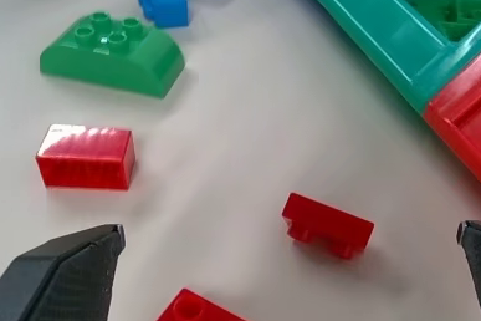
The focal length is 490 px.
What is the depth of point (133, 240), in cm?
17.3
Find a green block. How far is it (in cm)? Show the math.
Location: (124, 54)
Edge pixels: (58, 39), (184, 65)
Span in pixels = √((184 - 58)² + (65 - 39)²) = 129 px
Actual span ≈ 5.8 cm
Depth = focal length × actual span / span in pixels = 490 × 5.8 / 129 = 22.0 cm
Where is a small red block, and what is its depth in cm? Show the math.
Location: (312, 222)
Edge pixels: (284, 212), (367, 244)
Span in pixels = √((367 - 284)² + (244 - 212)²) = 89 px
Actual span ≈ 3.0 cm
Depth = focal length × actual span / span in pixels = 490 × 3.0 / 89 = 16.5 cm
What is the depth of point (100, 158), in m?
0.18
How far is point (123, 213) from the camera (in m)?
0.18
